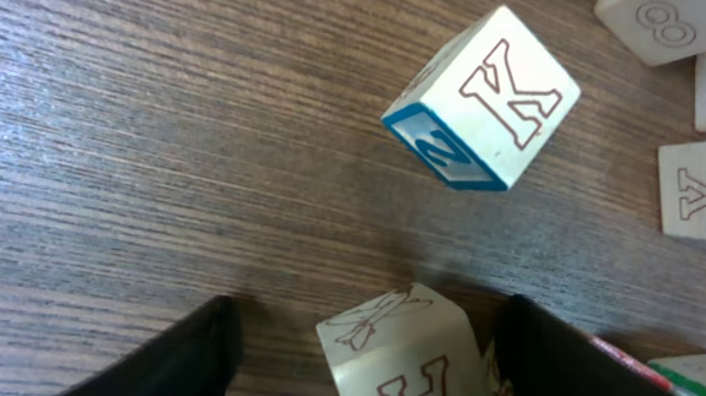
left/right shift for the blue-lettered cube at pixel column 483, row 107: Right 2.5 centimetres
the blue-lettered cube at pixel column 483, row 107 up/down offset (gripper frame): Up 4.8 centimetres
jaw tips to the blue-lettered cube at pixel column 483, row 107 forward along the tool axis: 1.3 centimetres
